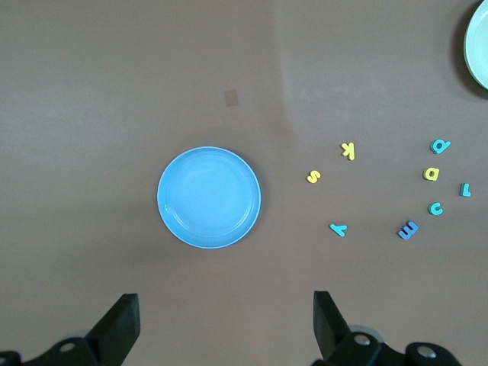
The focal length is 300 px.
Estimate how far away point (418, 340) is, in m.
0.633
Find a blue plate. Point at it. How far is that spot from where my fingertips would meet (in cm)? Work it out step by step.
Where the fingertips would meet: at (227, 298), depth ≈ 16.4 cm
Blue plate: at (209, 192), depth ≈ 58.1 cm
Ahead = object depth - fingertip depth = 58.1 - 16.4 = 41.7 cm
Right of the fingertips ≈ -6.2 cm
Down from the fingertips ≈ -5.0 cm
Total distance = √(ahead² + right² + down²) = √(41.7² + (-6.2)² + (-5.0)²) = 42.5 cm
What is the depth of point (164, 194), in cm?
57.0
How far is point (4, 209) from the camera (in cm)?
59.1
